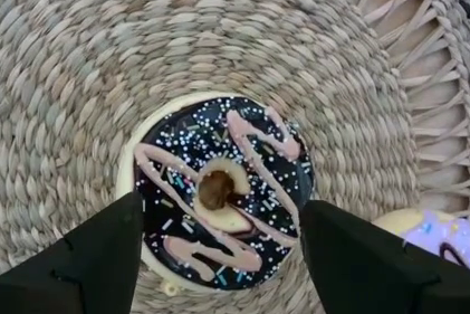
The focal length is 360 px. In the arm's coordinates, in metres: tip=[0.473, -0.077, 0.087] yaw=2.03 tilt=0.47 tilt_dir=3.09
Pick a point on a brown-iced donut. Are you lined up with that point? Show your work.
Brown-iced donut: at (217, 189)
Going straight down, the gripper lands at: (200, 201)
Offset right in the image ≈ 0.010 m
Offset up in the image ≈ 0.004 m
Image right, in the arm's axes = (cos(yaw), sin(yaw)) = (cos(2.03), sin(2.03)) = (-0.443, 0.896)
Image up, in the arm's axes = (-sin(yaw), cos(yaw)) = (-0.896, -0.443)
Move = offset right · image right + offset up · image up = 0.010 · (-0.443, 0.896) + 0.004 · (-0.896, -0.443) = (-0.008, 0.007) m
Goal = tip + move = (0.473, -0.077) + (-0.008, 0.007) = (0.465, -0.070) m
Length of the move = √((-0.008)² + 0.007²) = 0.011 m
Lined up (within 0.02 m)? 0.011 < 0.02, so yes
